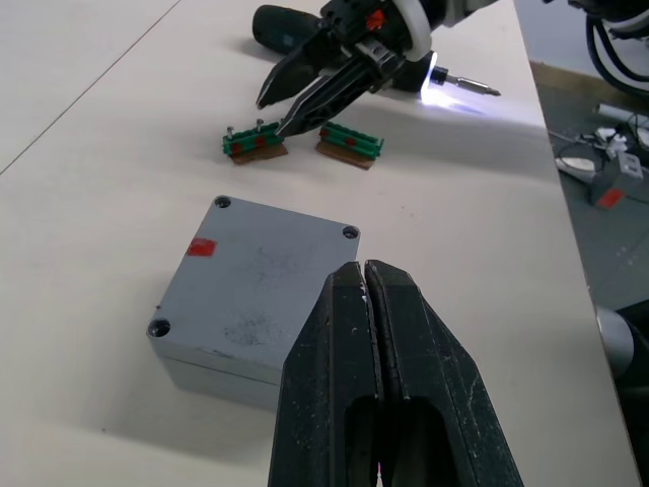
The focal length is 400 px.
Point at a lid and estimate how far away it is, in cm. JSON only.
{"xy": [266, 272], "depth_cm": 16.5}
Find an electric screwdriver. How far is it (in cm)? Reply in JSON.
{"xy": [288, 21], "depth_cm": 35.9}
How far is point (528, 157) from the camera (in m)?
0.34
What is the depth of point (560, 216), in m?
0.30
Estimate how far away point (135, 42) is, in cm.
37.7
